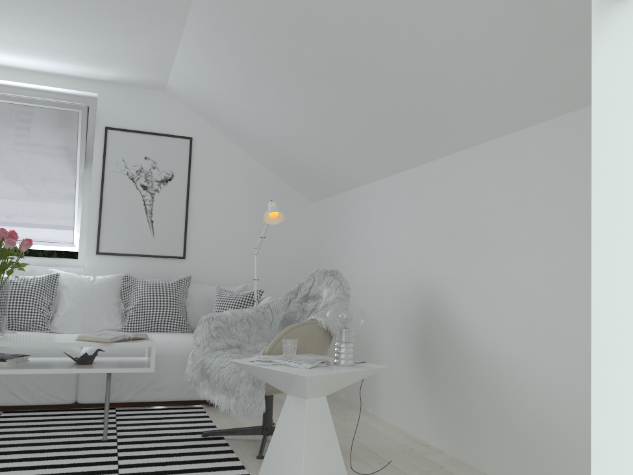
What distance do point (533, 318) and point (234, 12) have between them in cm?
225

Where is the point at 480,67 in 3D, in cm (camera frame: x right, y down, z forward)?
(70, -73, 246)

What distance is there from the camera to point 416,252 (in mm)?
3514

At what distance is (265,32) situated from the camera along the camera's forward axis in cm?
320

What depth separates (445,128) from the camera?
3027mm

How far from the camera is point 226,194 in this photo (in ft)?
16.9

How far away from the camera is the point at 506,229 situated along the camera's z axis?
2.73 meters

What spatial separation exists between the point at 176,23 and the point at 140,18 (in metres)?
0.22

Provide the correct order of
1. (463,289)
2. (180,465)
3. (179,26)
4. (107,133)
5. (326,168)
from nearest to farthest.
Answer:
(180,465)
(463,289)
(179,26)
(326,168)
(107,133)

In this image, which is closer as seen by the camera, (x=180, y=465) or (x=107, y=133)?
(x=180, y=465)

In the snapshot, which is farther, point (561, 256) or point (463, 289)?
point (463, 289)

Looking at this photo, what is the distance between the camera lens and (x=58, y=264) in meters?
4.77

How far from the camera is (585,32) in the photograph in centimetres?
199

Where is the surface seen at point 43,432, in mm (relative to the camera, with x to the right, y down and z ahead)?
(-1493, 1066, 3150)

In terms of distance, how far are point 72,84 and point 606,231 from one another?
5.01 m

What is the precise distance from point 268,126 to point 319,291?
4.99 ft

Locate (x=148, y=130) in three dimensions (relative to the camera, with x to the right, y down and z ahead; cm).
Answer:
(-144, -92, 495)

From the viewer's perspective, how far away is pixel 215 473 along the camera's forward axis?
2596 millimetres

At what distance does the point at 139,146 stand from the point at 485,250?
3.22 meters

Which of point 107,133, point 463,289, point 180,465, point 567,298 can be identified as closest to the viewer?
point 567,298

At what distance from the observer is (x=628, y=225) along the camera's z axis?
0.44 m

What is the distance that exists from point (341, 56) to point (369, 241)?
1554 millimetres

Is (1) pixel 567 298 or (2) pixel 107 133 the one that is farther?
(2) pixel 107 133
